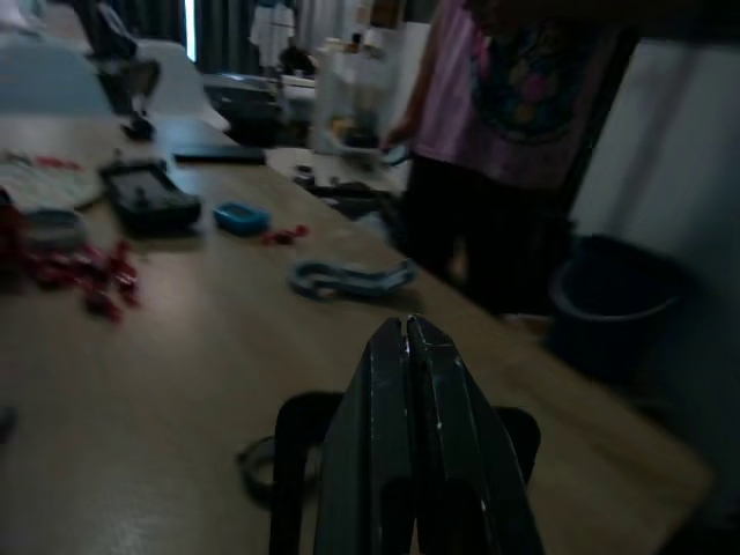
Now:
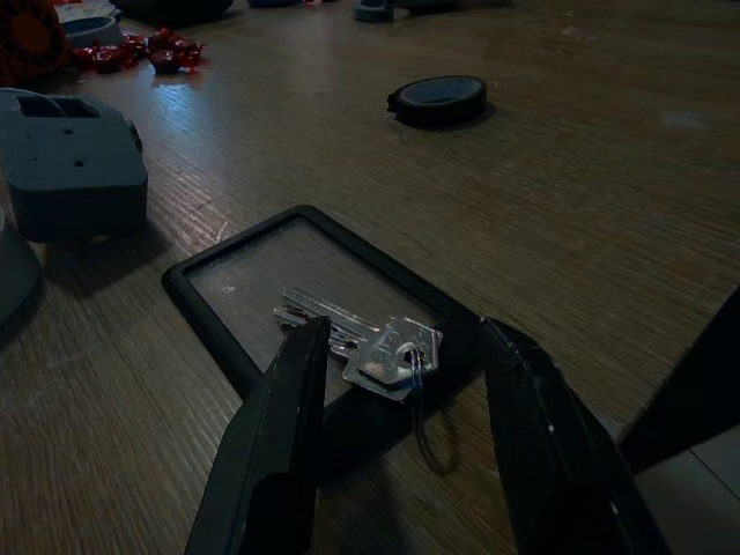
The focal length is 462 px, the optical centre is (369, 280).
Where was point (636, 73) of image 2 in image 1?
hidden
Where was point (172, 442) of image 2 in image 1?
out of view
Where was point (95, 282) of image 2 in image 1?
out of view
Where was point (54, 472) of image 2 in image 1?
out of view
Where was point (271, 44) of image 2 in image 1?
[201, 296]
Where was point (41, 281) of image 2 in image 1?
out of view
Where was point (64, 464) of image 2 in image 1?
out of view
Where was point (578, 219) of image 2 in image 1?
out of view
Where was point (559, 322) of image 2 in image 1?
out of view
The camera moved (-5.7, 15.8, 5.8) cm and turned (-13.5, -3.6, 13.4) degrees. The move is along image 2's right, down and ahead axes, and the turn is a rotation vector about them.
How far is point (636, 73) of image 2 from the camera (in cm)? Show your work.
Same point in image 1: hidden, so can't triangulate
Estimated depth ≈ 28.6 cm
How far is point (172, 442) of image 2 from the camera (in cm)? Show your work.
Same point in image 1: out of view, so can't triangulate
Estimated depth ≈ 12.3 cm
